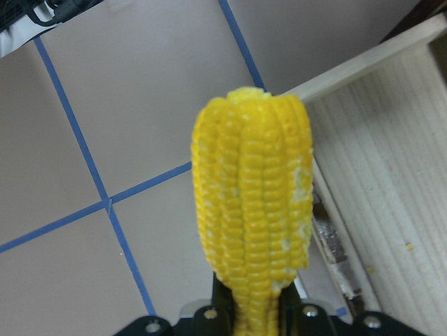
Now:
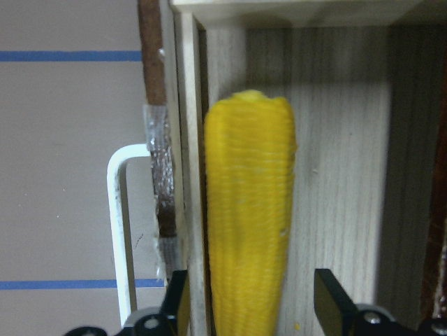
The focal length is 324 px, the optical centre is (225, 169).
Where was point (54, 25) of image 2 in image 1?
[149, 147]
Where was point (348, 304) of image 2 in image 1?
on the gripper
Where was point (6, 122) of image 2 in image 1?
[131, 227]
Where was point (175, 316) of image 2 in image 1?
on the gripper
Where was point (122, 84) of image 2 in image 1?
hidden
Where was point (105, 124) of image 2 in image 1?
hidden
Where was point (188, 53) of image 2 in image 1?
hidden
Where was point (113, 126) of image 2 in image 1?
hidden
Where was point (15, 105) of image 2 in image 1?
[135, 212]
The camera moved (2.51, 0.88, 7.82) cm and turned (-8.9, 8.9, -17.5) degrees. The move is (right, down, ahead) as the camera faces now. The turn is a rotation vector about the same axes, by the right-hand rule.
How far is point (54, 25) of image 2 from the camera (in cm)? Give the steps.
In image 1: (149, 147)
Lens distortion: small
Without the rotation = (149, 147) rotated by (8.9, -8.9, 17.5) degrees = (110, 62)
Parallax in x = 110 - 54 = 56 px
Pixels from centre = 110 - 225 = -115 px
Depth = (focal length * move right - pixels from centre * move ahead) / parallax = (324 * 2.51 - (-115) * 7.82) / 56 = (813.24 - (-899.3)) / 56 = 1712.54 / 56 = 30.6 cm
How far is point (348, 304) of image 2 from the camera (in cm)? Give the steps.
In image 1: it moves with the camera, so can't triangulate
Estimated depth ~ 11.9 cm
